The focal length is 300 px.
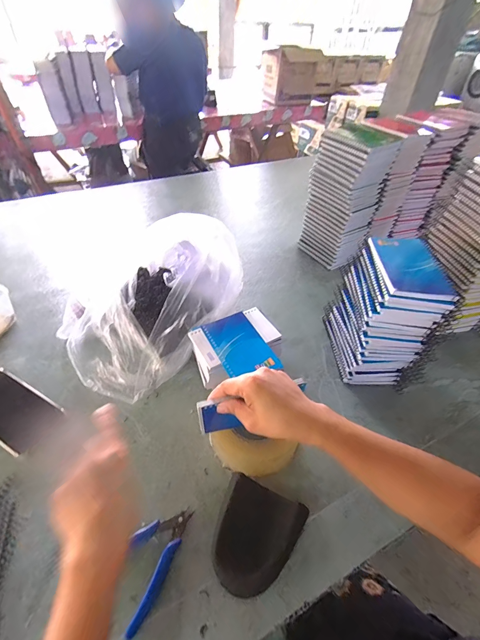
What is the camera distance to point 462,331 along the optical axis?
604 mm

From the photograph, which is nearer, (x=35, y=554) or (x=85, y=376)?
(x=35, y=554)

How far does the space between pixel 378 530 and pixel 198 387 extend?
31.1cm

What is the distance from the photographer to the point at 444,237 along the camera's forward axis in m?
0.555

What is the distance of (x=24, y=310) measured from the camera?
0.644m

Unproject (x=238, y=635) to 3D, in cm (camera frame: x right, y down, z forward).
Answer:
(-0.1, 32.5, 31.2)

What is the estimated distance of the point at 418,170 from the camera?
685 mm

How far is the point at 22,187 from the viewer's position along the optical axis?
143.1 cm

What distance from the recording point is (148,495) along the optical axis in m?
0.397

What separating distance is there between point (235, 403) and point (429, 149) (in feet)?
2.258

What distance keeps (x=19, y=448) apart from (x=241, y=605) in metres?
0.355

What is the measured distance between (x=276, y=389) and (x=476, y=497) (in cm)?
22.3

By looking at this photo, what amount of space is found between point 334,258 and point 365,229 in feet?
0.307

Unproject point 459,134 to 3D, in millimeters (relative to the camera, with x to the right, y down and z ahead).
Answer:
(475, -401, 656)

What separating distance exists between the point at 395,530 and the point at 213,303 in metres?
0.424

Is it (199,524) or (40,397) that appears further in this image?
(40,397)

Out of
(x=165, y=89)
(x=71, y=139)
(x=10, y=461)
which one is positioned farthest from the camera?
(x=165, y=89)

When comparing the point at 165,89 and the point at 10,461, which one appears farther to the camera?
the point at 165,89

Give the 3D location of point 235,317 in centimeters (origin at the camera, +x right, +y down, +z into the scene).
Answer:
(-0.8, -0.5, 52.0)

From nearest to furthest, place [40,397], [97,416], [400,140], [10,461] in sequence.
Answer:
[97,416]
[10,461]
[40,397]
[400,140]

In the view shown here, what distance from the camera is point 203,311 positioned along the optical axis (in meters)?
0.546

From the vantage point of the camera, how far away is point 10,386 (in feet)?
1.623

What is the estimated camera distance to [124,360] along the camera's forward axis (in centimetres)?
52.6
